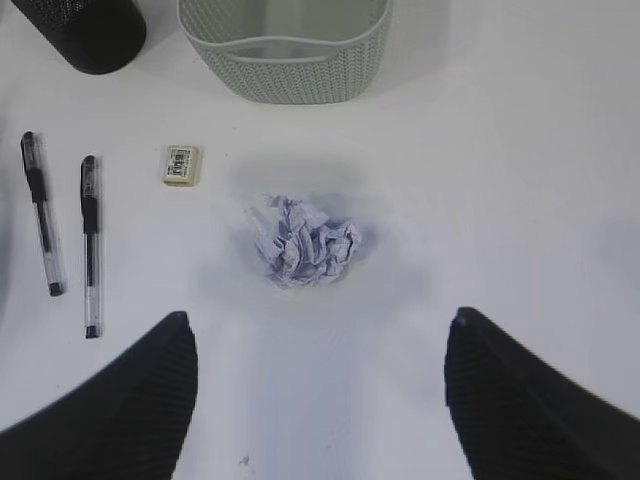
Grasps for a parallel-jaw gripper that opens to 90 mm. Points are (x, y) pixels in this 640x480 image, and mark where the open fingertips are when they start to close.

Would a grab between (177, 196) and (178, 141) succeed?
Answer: Yes

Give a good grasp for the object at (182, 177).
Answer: [[157, 168], [208, 167]]

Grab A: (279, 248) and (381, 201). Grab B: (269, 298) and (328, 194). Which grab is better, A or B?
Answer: B

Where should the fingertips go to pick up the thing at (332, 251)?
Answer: [[246, 264], [344, 210]]

